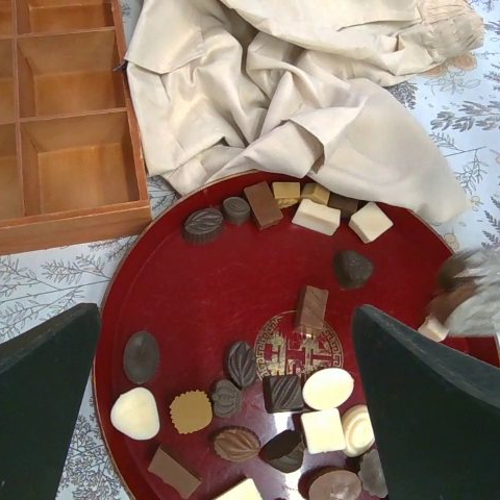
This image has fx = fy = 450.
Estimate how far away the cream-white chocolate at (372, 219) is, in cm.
38.6
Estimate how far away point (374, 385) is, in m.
0.127
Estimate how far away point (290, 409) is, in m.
0.314
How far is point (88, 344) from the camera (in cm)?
14.0
